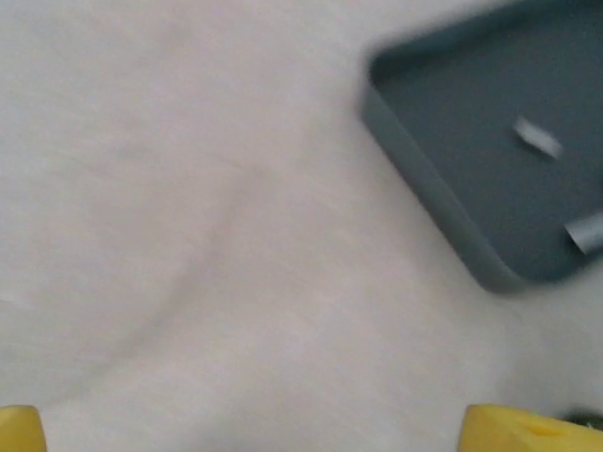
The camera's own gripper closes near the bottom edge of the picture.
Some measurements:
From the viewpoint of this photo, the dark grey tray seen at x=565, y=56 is 384mm away.
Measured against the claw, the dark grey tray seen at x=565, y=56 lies right.
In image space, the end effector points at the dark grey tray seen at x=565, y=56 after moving up.
